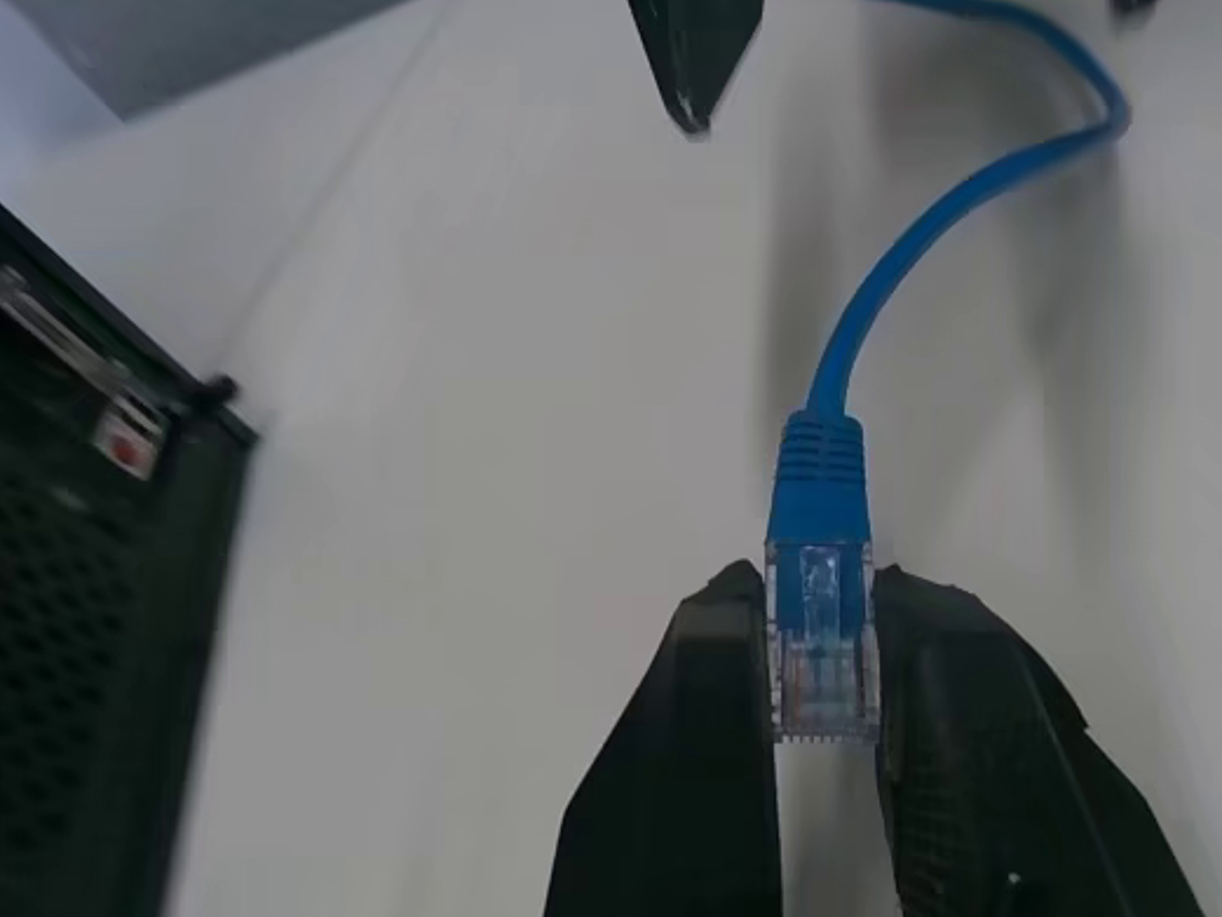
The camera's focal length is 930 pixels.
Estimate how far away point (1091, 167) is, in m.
0.206
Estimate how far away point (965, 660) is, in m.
0.075
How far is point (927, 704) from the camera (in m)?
0.072
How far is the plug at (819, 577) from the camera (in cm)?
9.7
